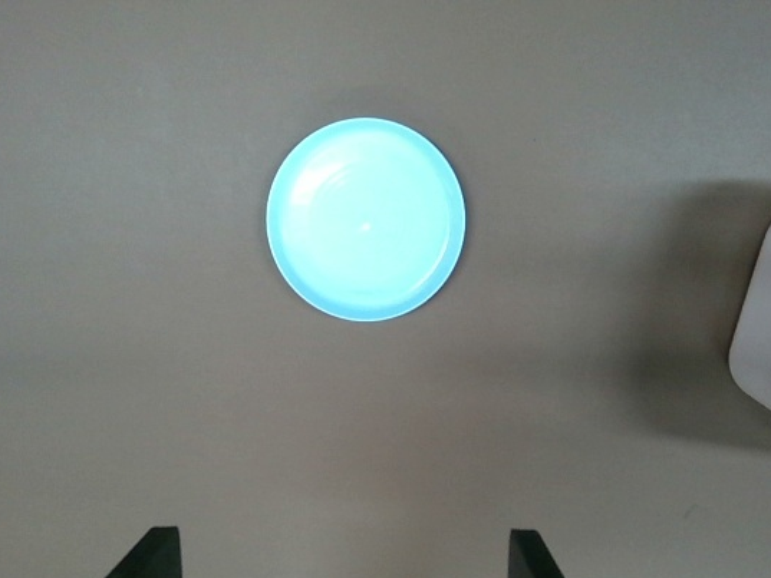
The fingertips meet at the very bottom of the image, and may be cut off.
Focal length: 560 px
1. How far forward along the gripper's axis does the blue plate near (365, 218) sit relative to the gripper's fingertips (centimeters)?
about 37.5 cm
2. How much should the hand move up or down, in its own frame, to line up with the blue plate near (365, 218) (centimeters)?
up 15.4 cm
